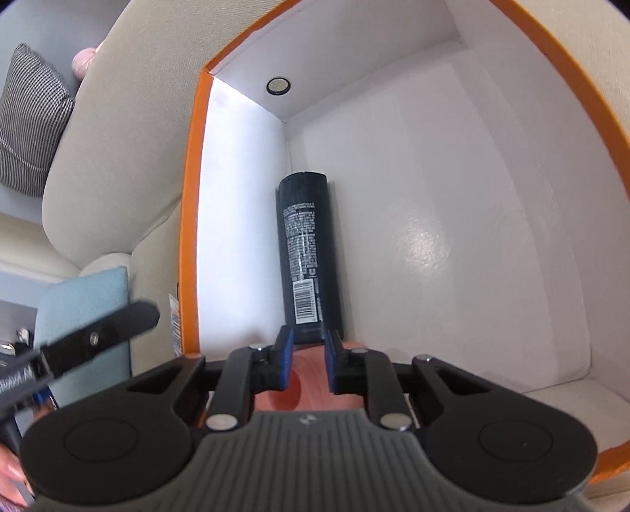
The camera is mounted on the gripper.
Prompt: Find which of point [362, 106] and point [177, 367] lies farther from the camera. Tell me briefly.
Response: Point [362, 106] sits farther back.

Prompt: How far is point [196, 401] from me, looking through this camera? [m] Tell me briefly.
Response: About 0.076 m.

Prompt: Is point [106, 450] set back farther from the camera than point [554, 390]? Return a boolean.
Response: false

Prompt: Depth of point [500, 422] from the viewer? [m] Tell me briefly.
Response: Close to 0.049 m.

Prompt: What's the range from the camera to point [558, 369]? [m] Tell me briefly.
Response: Somewhere near 0.121 m.

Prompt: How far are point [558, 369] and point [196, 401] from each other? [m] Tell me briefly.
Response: The distance is about 0.188 m.

